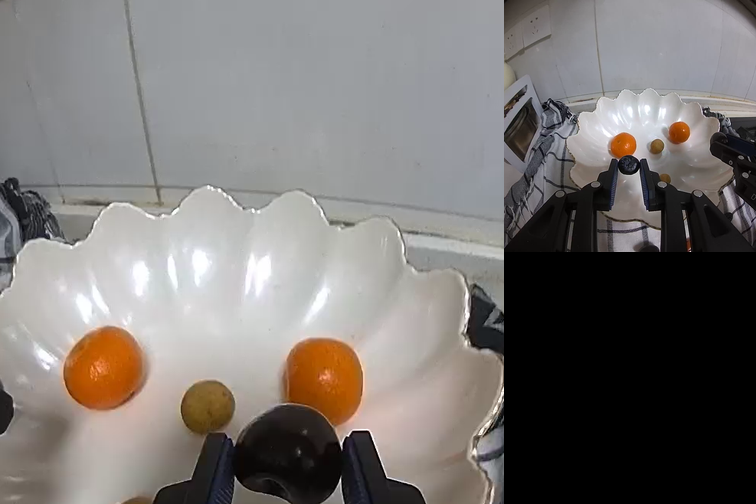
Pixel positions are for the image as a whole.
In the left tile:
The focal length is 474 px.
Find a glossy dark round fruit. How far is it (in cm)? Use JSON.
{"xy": [290, 465], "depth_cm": 10.7}
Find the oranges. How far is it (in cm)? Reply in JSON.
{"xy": [105, 368], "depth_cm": 23.0}
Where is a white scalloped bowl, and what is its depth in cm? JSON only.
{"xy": [204, 267], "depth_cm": 30.3}
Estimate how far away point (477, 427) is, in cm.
17.1
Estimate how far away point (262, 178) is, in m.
0.316
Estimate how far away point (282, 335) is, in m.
0.284
